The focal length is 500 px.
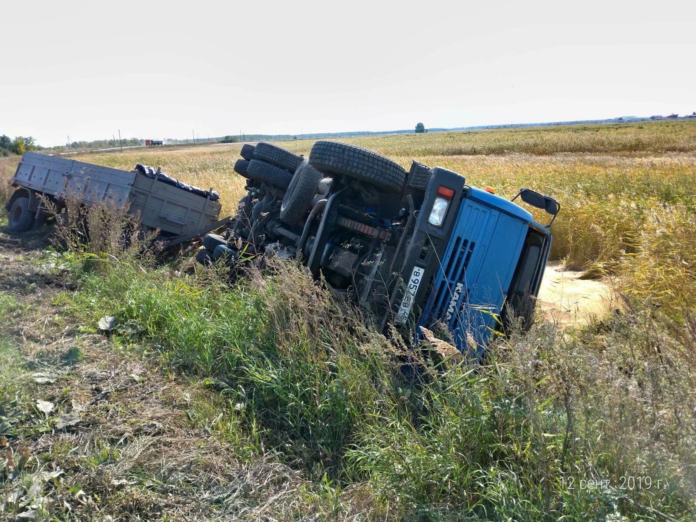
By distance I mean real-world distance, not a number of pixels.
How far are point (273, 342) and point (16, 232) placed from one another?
893 centimetres

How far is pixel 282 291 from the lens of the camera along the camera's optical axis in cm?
407

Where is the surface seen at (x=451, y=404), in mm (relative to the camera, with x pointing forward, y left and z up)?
(3098, -645, -891)

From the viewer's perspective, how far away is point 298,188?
5988 mm

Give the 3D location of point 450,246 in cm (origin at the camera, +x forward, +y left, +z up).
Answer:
(416, -85, 12)

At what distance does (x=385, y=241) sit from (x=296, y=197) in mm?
1895

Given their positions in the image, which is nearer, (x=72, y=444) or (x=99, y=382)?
(x=72, y=444)

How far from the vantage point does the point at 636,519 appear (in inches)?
84.5

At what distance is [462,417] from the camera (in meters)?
2.88

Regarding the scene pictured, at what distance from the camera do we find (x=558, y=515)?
89.3 inches

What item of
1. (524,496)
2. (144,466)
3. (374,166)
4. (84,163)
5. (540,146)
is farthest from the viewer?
(540,146)

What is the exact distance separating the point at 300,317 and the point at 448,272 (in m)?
1.29

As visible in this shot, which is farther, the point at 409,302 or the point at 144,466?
the point at 409,302

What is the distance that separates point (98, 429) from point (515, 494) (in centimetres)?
248

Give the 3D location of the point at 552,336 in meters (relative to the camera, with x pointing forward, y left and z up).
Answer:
(2.54, -1.04, -0.39)

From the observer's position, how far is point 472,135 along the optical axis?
67688mm

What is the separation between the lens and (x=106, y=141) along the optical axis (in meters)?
79.2

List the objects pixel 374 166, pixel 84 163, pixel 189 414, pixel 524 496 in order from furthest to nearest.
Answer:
pixel 84 163, pixel 374 166, pixel 189 414, pixel 524 496

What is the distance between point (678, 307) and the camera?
195 inches

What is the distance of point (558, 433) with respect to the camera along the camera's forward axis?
2.63 metres

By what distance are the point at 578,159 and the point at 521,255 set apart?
67.5 ft

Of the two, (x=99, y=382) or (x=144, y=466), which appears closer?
(x=144, y=466)

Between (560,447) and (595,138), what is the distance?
40.8 metres
